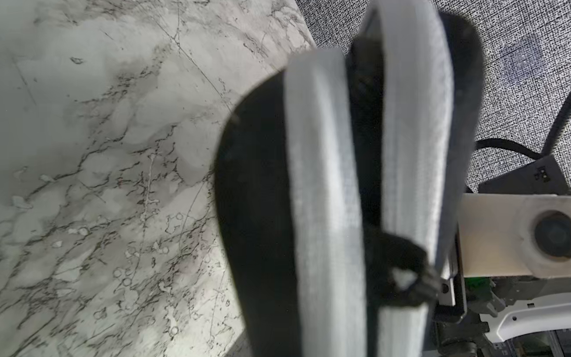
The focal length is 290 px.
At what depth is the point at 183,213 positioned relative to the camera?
26.9 centimetres

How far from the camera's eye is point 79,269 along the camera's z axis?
0.674 ft

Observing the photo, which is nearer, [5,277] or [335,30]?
[5,277]

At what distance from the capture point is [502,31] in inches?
19.78

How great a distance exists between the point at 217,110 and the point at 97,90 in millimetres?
109

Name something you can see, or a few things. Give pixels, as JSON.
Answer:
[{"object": "black pull cord", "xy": [404, 274]}]

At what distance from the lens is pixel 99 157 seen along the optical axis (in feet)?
0.774

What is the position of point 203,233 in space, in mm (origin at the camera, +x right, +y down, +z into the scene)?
(-69, 47, 275)

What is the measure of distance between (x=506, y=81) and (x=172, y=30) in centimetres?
58.6

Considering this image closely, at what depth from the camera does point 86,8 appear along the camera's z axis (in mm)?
271

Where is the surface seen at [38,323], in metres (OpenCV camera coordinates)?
(-0.130, 0.074, 0.183)

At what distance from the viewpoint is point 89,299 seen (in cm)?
20.2

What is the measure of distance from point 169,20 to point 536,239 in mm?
361

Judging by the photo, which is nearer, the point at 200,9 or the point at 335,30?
the point at 200,9

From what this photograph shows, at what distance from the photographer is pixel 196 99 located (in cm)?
32.3

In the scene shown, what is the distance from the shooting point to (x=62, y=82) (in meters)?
0.237

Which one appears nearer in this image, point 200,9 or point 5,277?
point 5,277

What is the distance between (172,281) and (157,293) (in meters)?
0.014
